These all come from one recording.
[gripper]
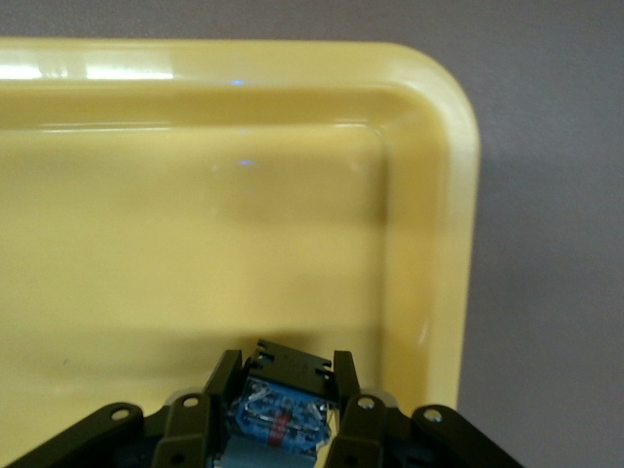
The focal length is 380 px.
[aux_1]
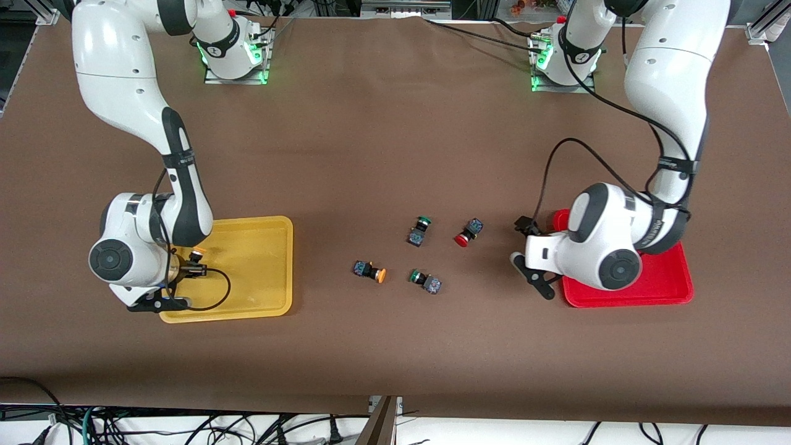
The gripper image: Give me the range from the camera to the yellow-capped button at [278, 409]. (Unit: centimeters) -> 12.9 cm
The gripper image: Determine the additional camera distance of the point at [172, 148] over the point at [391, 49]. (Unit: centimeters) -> 2.2 cm
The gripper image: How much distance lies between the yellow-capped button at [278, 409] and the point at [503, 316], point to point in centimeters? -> 12.0 cm
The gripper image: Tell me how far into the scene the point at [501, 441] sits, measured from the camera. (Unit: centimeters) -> 20.4 cm
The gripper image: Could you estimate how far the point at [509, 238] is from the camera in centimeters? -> 17.4 cm
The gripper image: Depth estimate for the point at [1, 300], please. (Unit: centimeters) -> 15.0 cm
